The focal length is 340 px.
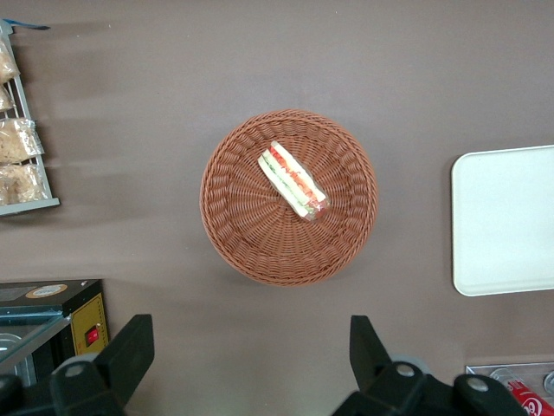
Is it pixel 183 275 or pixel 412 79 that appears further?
pixel 183 275

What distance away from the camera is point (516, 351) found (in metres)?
0.649

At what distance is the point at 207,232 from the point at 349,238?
24.3 centimetres

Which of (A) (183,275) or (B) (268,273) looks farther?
(A) (183,275)

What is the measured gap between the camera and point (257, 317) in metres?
0.648

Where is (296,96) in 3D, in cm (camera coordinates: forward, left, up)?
(58.4, -3.0, 20.2)

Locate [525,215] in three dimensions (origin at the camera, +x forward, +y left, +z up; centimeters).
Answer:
(60.6, -44.7, -0.5)

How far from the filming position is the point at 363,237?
0.562 meters

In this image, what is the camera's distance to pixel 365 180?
1.806 feet

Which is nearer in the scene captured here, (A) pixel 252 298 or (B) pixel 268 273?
(B) pixel 268 273

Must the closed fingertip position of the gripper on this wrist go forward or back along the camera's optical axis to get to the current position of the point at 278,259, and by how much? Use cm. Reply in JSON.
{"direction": "forward", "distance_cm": 44.4}

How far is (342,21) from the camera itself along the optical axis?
0.565 metres

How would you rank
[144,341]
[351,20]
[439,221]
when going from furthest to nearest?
[439,221]
[351,20]
[144,341]

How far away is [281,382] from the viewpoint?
2.191ft

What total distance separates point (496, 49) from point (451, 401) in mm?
658

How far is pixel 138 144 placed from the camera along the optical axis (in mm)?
601

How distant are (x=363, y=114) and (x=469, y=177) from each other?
0.727 ft

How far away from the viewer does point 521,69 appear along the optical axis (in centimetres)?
57.1

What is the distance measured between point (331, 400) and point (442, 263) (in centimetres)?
34.9

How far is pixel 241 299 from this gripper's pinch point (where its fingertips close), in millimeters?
496

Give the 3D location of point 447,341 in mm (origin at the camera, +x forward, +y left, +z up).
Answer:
(649, -326, -251)

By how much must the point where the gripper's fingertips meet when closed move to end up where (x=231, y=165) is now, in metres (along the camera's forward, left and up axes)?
(0.418, 0.071, 0.134)

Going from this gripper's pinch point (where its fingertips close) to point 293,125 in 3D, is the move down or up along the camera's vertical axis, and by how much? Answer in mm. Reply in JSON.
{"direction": "up", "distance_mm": 195}

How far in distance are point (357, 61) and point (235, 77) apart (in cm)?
21.3

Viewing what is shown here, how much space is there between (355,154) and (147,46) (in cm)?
40.1

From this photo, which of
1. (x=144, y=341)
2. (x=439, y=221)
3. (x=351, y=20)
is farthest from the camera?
(x=439, y=221)

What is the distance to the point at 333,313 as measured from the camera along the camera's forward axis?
644 millimetres
